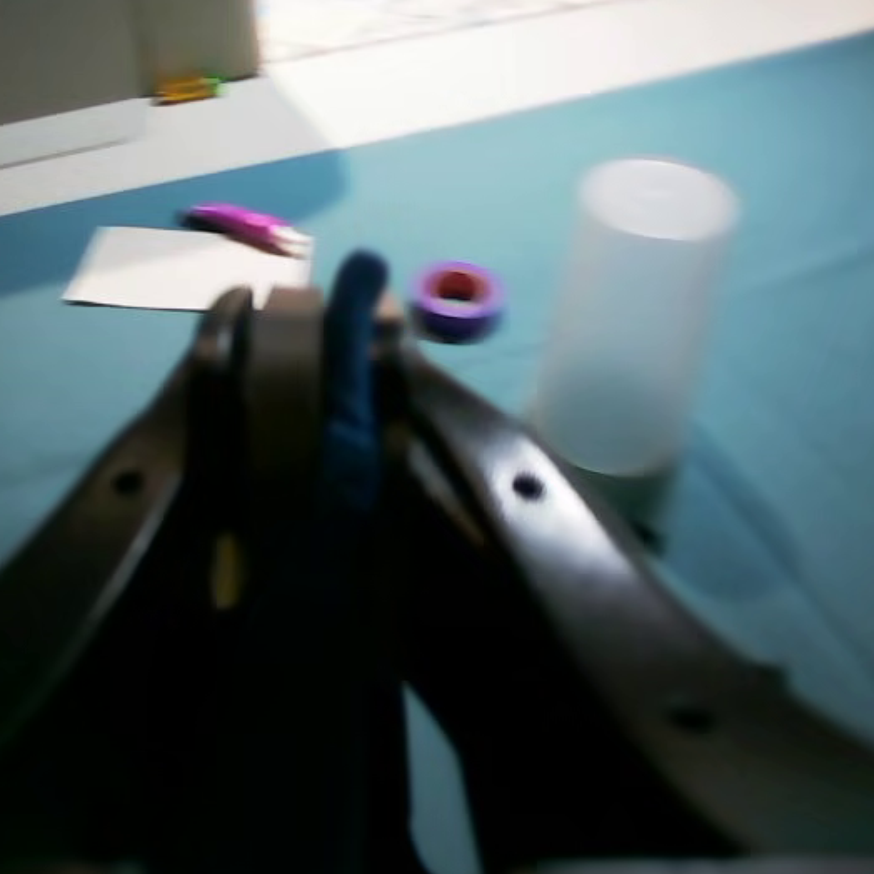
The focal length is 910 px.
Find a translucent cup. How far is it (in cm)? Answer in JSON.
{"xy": [632, 316], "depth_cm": 39.0}
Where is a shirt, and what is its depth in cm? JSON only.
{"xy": [347, 441], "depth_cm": 9.5}
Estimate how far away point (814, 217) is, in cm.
58.3
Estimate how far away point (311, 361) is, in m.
0.10
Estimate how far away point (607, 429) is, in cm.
42.7
